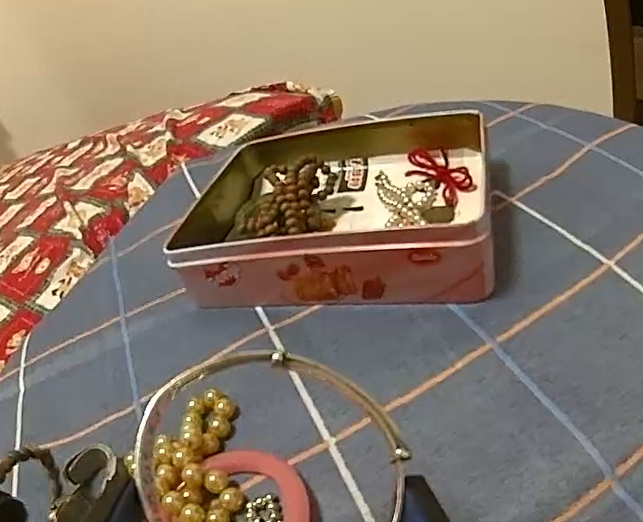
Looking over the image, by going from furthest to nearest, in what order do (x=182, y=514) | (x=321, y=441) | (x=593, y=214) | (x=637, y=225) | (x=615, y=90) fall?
(x=615, y=90)
(x=593, y=214)
(x=637, y=225)
(x=321, y=441)
(x=182, y=514)

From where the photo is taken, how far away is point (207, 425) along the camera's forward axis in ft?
0.748

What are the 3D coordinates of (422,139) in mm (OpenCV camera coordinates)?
(78, -94, 359)

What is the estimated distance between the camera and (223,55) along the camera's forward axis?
1.667m

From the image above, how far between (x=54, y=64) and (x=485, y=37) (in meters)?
1.910

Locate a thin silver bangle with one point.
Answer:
(276,363)

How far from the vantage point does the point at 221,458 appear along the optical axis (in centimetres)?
20.6

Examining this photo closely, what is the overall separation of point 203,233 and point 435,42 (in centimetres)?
127.1

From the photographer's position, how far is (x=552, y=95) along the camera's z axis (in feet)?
4.186

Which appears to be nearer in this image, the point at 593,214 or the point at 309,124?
the point at 593,214

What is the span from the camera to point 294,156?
0.399 m

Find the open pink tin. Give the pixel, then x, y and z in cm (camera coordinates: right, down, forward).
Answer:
[339, 273], at (1.0, 0.7, 26.5)

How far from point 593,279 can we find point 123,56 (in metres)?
2.060

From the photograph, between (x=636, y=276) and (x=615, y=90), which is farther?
(x=615, y=90)

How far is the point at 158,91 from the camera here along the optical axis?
6.209 ft

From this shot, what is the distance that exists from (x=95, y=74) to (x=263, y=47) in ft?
2.956

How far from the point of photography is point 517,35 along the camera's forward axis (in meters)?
1.203

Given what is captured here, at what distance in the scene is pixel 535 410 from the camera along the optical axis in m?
0.187

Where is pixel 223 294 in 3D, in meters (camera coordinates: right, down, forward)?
(-0.062, 0.021, 0.302)
